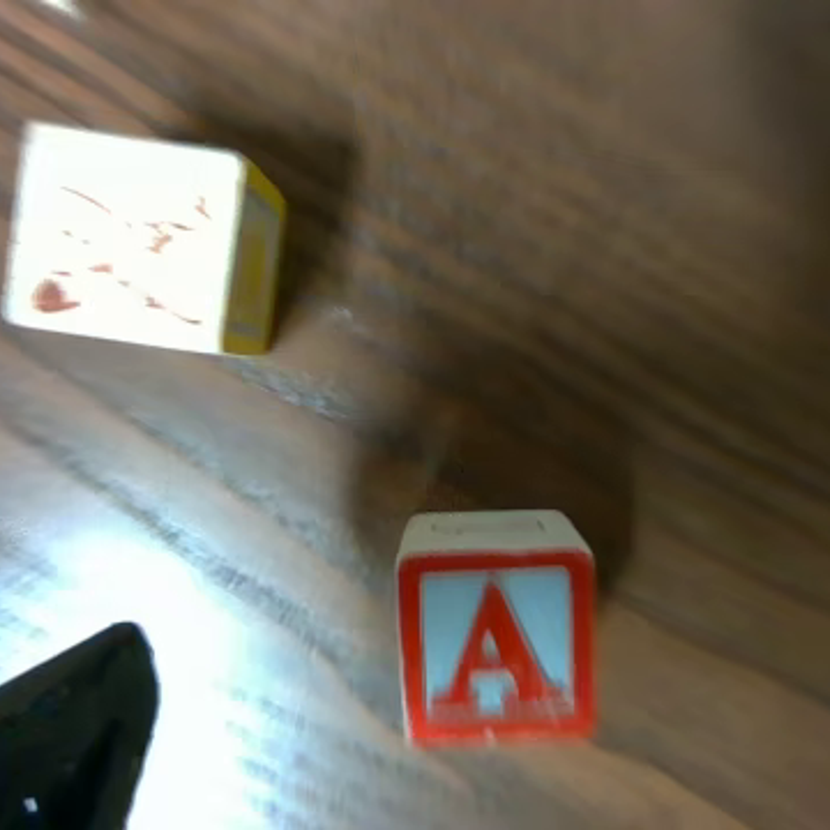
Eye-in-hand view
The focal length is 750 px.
The block at (492, 566): still ahead of the fingertips after they advance 10 millimeters in the direction they face? Answer: Yes
What vertical correction in the tool frame aligns the tool tip with the block at (492, 566)? Measure in mm. Answer in a sentence. Answer: Nudge it 4 millimeters up.
